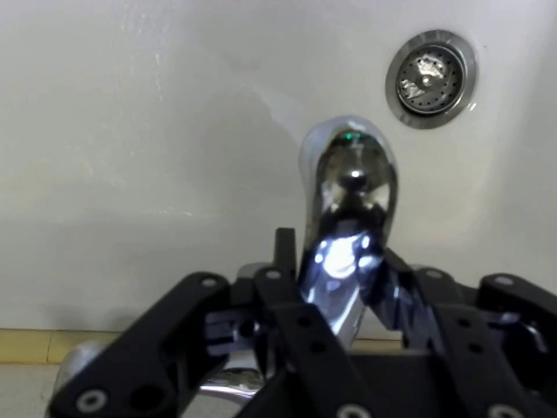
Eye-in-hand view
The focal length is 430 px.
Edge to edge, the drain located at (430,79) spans 11 cm.
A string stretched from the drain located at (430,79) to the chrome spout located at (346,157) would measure 43 cm.
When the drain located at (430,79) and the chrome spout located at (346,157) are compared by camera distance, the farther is the drain.
